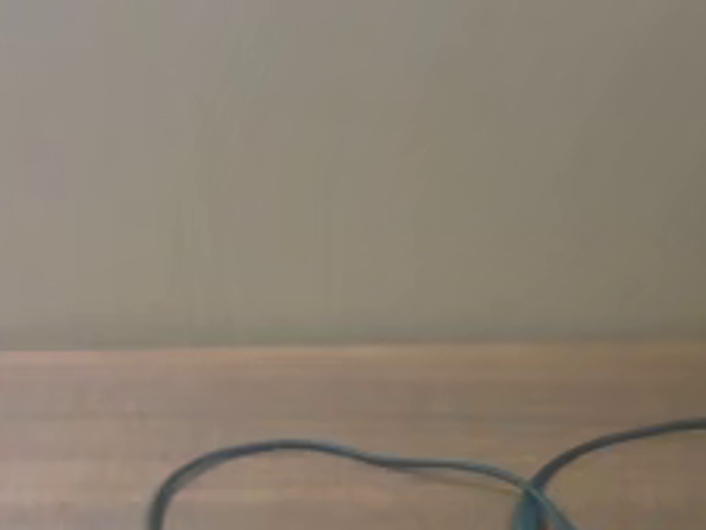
### Range to point (205, 465)?
525 millimetres

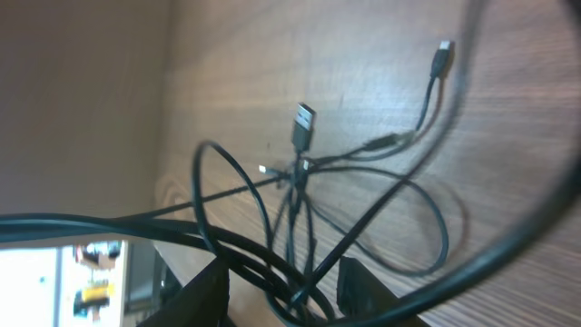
### Range to point (556, 164)?
176 millimetres

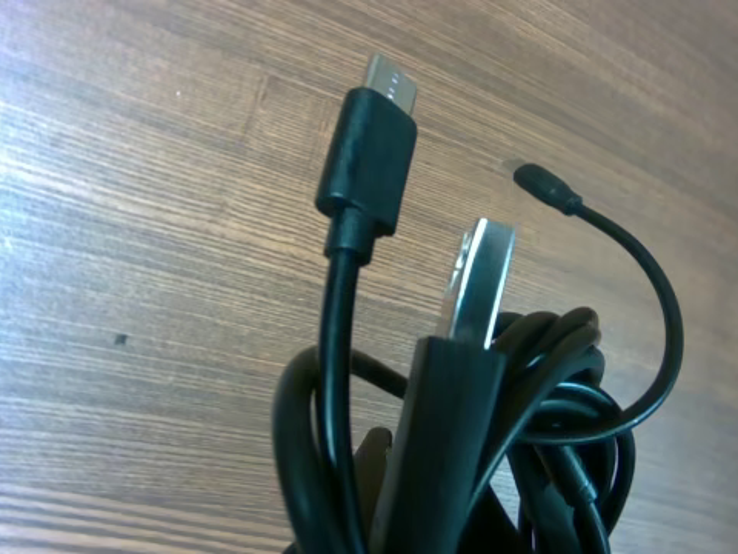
### Range to the thin round plug located at (543, 185)?
323 millimetres

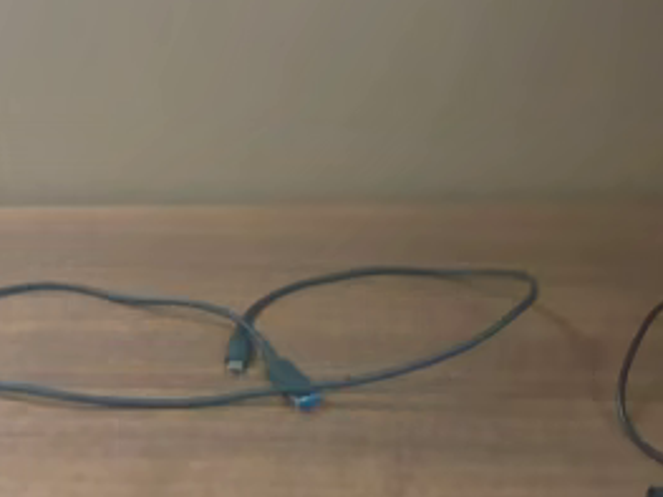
### Range to point (99, 258)?
543 millimetres

